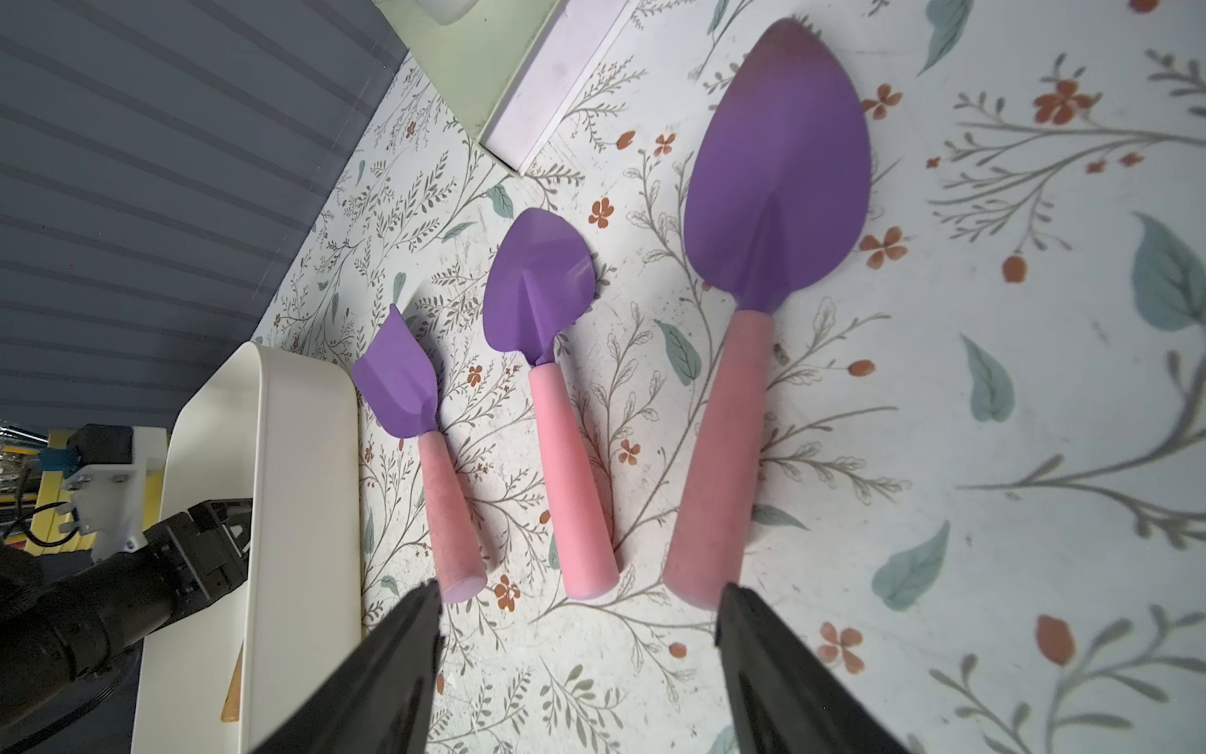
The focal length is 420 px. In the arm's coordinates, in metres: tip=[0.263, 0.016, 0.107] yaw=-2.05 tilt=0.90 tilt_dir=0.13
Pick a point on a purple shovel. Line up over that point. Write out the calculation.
Purple shovel: pixel (781, 179)
Going straight down, the gripper lands at: (692, 567)
Error right in the image ≈ 0.035 m
Error up in the image ≈ 0.142 m
Image right, in the arm's axes = (cos(yaw), sin(yaw)) = (cos(-2.05), sin(-2.05)) = (-0.461, -0.887)
Image up, in the arm's axes = (-sin(yaw), cos(yaw)) = (0.887, -0.461)
Move = error right × image right + error up × image up = 0.035 × (-0.461, -0.887) + 0.142 × (0.887, -0.461) = (0.110, -0.097) m
New position = tip + move = (0.263, 0.016) + (0.110, -0.097) = (0.373, -0.081) m
Distance to move = √(0.110² + (-0.097)²) = 0.147 m
Lined up already (within 0.02 m)? 0.147 ≥ 0.02, so no
